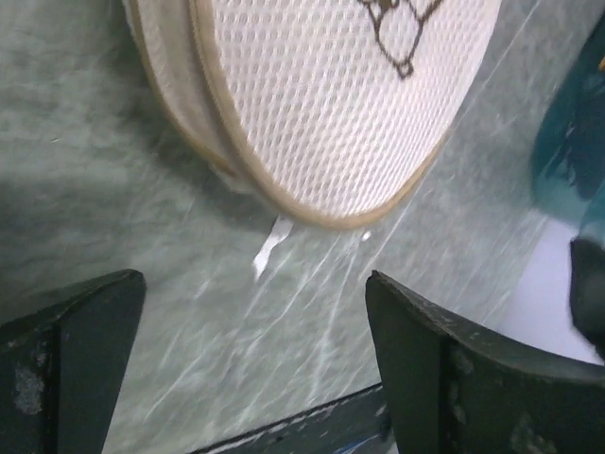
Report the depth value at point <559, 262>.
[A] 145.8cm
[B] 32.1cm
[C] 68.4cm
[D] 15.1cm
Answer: C
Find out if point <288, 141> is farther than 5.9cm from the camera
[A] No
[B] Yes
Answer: B
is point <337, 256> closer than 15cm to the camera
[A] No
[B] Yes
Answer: A
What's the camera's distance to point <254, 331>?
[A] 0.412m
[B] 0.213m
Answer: B
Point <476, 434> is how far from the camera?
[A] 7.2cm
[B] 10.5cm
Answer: A
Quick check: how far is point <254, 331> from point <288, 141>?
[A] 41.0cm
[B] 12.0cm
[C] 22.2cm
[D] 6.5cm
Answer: B
